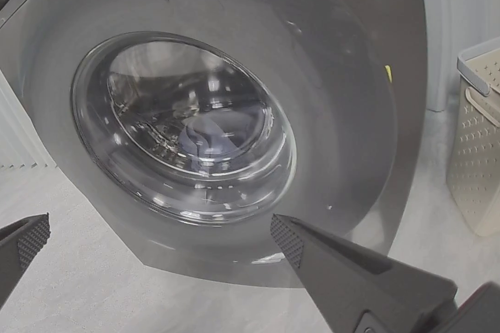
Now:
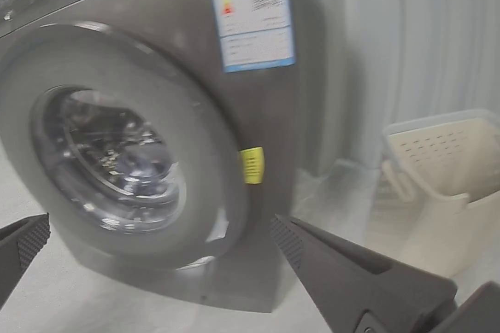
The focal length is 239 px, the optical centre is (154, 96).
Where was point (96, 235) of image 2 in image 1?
[169, 230]
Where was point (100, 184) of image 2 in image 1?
[167, 169]
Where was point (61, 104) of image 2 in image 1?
[106, 73]
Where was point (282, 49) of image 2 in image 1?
out of view
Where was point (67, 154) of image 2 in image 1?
[119, 140]
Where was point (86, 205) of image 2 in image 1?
[155, 198]
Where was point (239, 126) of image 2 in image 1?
[369, 36]
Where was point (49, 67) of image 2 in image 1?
[91, 21]
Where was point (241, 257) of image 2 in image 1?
[354, 221]
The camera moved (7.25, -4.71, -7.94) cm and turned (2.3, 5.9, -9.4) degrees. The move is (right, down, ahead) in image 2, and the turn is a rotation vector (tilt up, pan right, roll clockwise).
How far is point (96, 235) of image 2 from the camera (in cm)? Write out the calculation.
Same point in image 1: (169, 230)
Lens distortion: too large to triangulate
Depth by eye ≈ 46.6 cm
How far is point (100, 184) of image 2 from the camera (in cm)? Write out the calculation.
Same point in image 1: (167, 169)
Lens distortion: small
Without the rotation = (167, 169) rotated by (-2.3, -5.9, 9.4) degrees = (129, 179)
Shift in x = 129 - 100 = 29 px
Pixels from centre = 129 - 154 = -25 px
Depth = (focal length × move right - pixels from centre × move ahead) / shift = (239 × 7.25 - (-25) × (-7.94)) / 29 = (1732.75 - 198.5) / 29 = 1534.25 / 29 = 52.9 cm
